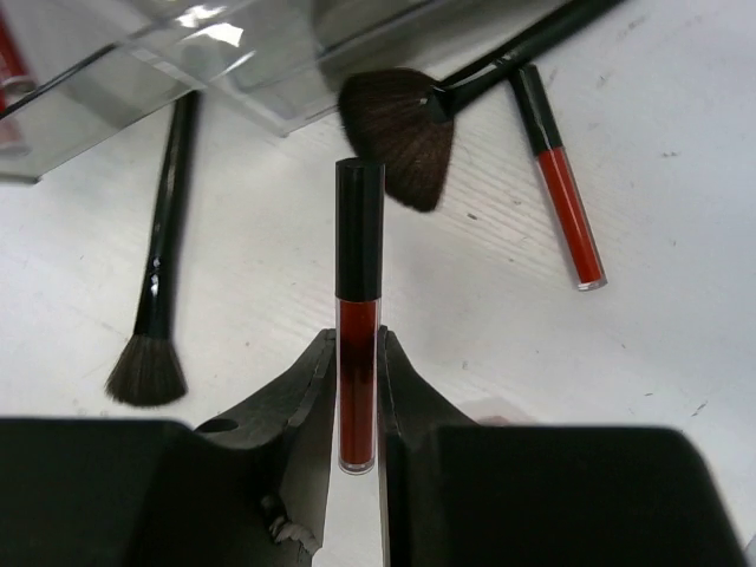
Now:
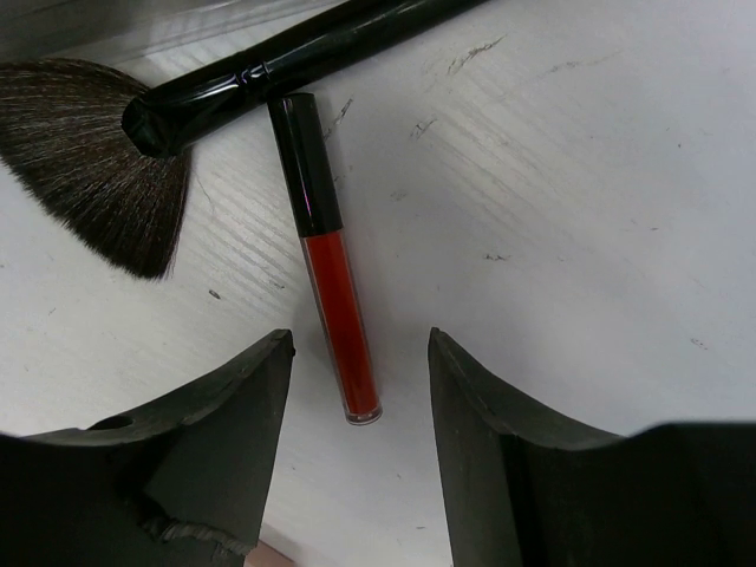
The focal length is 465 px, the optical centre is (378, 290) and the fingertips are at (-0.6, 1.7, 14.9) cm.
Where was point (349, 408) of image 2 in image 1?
[579, 278]
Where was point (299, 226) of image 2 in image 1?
[535, 149]
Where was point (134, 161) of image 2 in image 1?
[426, 127]
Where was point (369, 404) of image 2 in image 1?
[594, 274]
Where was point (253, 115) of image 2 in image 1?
[492, 90]
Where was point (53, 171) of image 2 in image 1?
[382, 138]
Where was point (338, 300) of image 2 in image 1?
[565, 194]
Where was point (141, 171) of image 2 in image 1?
[430, 134]
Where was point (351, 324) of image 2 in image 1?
[575, 213]
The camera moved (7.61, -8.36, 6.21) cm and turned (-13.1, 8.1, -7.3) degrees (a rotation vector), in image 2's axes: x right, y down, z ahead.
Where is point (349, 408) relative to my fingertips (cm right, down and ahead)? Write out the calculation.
Match in image 1: (579, 278)
Lens distortion: small
Corrected for the turn = (579, 278) rotated by (13.1, -8.1, 7.3) degrees = (516, 194)
Disparity in y = 194 - 408 = -214 px
Pixels from centre = 194 - 290 = -96 px
Depth = (focal length * move down - pixels from centre * move ahead) / disparity = (465 * (-8.36) - (-96) * 6.21) / (-214) = (-3887.4 - (-596.16)) / (-214) = -3291.24 / (-214) = 15.4 cm
Right of the camera = (x - centre x) * depth / focal length = (349 - 378) * 15.4 / 465 = -1.0 cm
Down from the camera = (y - centre y) * depth / focal length = (408 - 290) * 15.4 / 465 = 3.9 cm
Offset = (right, down, depth) - fingertips = (-1.0, 3.9, 15.4) - (-0.6, 1.7, 14.9) = (-0.4, 2.2, 0.5) cm
Would closing now pinch that exact spot? maybe
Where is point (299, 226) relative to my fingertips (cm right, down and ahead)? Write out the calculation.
Match in image 1: (535, 149)
Lens distortion: small
Corrected for the turn = (535, 149) rotated by (13.1, -8.1, 7.3) degrees = (500, 50)
Disparity in x = 500 - 299 = 201 px
Pixels from centre = 500 - 378 = 122 px
Depth = (focal length * move right - pixels from centre * move ahead) / disparity = (465 * 7.61 - 122 * 6.21) / 201 = (3538.65 - 757.62) / 201 = 2781.03 / 201 = 13.8 cm
Right of the camera = (x - centre x) * depth / focal length = (299 - 378) * 13.8 / 465 = -2.3 cm
Down from the camera = (y - centre y) * depth / focal length = (226 - 290) * 13.8 / 465 = -1.9 cm
Offset = (right, down, depth) - fingertips = (-2.3, -1.9, 13.8) - (-0.6, 1.7, 14.9) = (-1.7, -3.6, -1.1) cm
Would closing now pinch that exact spot? no
